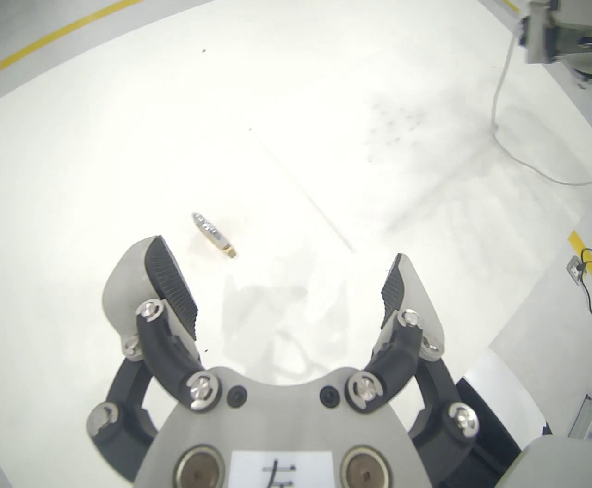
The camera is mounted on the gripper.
The camera is separated from the surface at 99,391 by 18.7 centimetres.
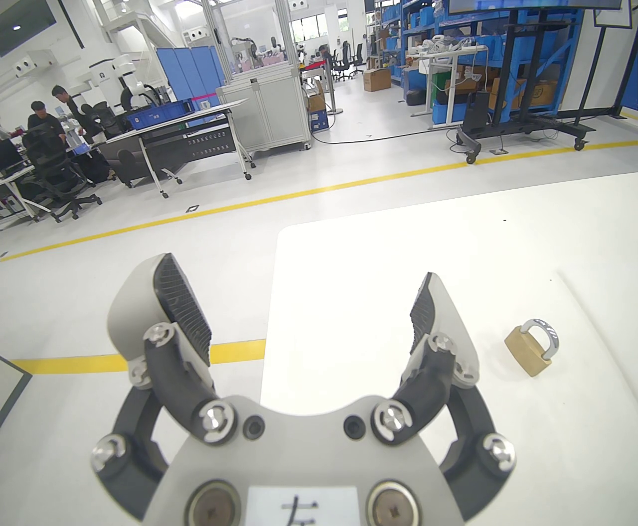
The camera is separated from the surface at 563,139 by 199.7 centimetres.
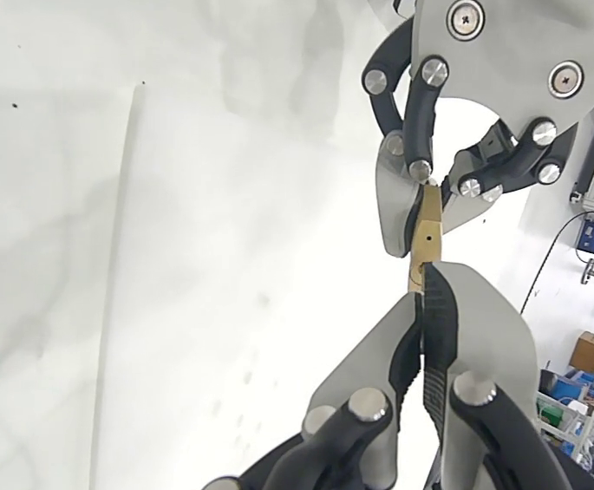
The camera is separated from the lock at 429,230 by 15.2 centimetres.
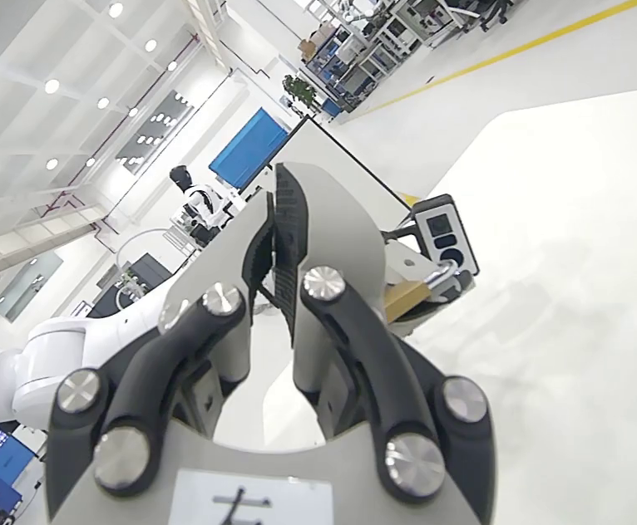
The camera is separated from the padlock at 404,296 by 27.6 centimetres.
